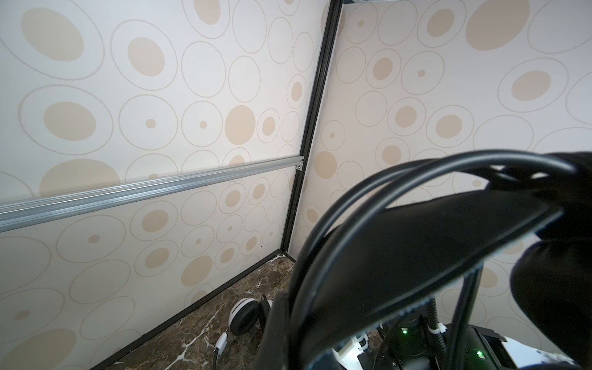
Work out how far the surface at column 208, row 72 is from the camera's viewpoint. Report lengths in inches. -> The camera is 18.4 in from the surface at column 208, row 72.
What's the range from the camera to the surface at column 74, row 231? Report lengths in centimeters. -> 39.4 cm, roughly.
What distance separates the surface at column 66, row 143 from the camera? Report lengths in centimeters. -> 34.0 cm or so.
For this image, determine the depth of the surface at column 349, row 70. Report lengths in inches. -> About 27.7 in.
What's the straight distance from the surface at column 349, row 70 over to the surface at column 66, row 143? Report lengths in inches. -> Approximately 28.9 in.
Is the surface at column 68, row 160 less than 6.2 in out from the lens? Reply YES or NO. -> NO
